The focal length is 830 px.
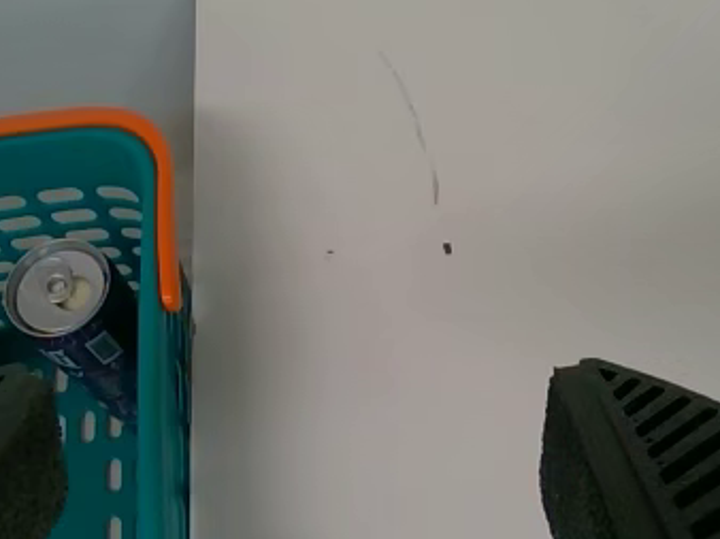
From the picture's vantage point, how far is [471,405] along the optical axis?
1.222ft

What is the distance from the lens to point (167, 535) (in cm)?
30.3

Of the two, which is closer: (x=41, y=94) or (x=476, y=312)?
(x=476, y=312)

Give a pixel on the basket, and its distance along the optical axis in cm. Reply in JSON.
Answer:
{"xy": [160, 218], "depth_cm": 35.6}

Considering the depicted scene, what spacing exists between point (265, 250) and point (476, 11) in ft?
0.609

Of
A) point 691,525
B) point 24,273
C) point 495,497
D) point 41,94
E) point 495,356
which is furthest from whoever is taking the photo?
point 41,94

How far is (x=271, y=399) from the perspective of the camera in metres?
0.384

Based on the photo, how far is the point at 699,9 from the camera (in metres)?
0.461

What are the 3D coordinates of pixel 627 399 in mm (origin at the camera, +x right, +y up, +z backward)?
(34, -16, -104)

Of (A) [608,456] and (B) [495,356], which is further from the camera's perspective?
(B) [495,356]

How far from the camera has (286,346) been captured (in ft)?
1.297

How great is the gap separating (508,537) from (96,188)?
275 mm

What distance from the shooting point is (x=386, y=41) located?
47.3 cm

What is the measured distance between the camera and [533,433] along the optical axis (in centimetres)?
36.4

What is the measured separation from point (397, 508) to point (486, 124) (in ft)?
0.671

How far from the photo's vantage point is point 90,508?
0.511 m

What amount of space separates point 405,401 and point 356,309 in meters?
0.052

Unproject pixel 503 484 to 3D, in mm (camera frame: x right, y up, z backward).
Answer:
(62, -93, -355)
